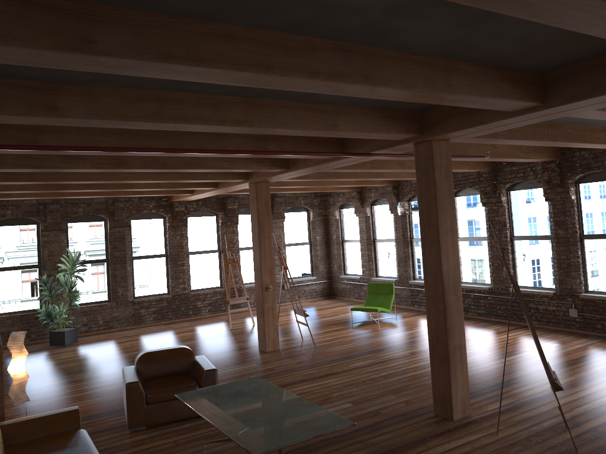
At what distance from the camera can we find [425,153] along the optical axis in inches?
233

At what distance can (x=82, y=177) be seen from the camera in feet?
26.3

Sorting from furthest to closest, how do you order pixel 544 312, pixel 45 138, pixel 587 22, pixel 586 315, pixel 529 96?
pixel 544 312 > pixel 586 315 > pixel 45 138 > pixel 529 96 > pixel 587 22

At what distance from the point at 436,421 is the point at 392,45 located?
13.7 feet

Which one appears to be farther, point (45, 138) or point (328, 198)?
point (328, 198)

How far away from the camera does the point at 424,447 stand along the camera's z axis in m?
5.09

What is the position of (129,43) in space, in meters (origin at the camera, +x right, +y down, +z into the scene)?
(-0.89, -0.82, 2.68)

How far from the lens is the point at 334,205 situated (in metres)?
15.7

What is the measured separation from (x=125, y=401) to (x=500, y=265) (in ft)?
25.4

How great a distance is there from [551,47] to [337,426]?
3360mm

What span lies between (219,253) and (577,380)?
9.64m

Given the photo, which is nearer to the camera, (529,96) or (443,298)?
(529,96)

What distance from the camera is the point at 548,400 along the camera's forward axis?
6124 millimetres

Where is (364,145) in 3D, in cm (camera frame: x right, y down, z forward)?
(78, -72, 663)

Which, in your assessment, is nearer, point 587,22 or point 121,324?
point 587,22

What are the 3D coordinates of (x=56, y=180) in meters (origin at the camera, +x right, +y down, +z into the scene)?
(-3.68, -0.33, 7.83)

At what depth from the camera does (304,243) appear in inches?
624

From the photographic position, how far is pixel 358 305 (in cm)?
1407

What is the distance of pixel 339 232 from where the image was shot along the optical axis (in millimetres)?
15740

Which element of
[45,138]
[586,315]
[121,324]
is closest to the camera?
[45,138]

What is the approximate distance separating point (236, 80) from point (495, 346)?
7.41 metres

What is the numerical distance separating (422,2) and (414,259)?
10.8 metres

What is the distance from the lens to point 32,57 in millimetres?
2559
